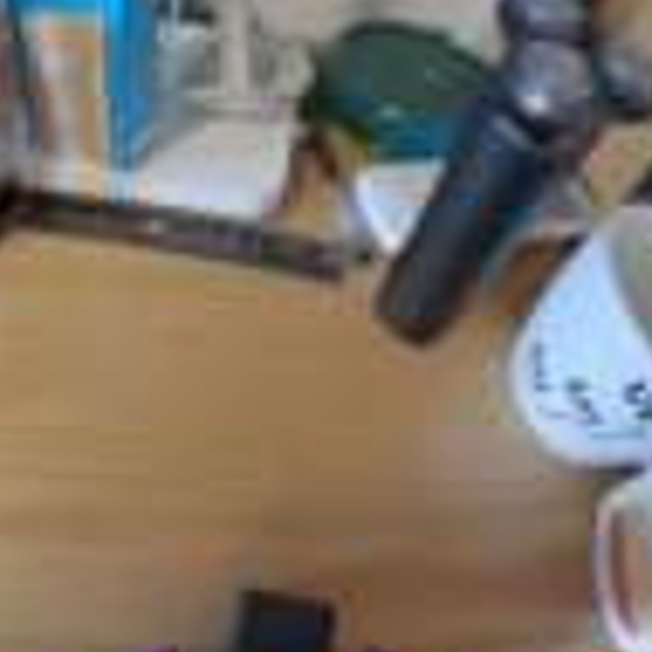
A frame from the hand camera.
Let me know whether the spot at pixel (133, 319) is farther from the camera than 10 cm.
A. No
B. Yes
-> B
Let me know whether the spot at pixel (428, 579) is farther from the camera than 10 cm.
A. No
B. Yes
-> B
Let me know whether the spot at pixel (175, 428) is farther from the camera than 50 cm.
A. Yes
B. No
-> B
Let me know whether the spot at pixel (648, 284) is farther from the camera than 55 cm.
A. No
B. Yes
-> A
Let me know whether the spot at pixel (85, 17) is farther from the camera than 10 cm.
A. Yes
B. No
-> A
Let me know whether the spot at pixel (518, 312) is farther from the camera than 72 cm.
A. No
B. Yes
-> A
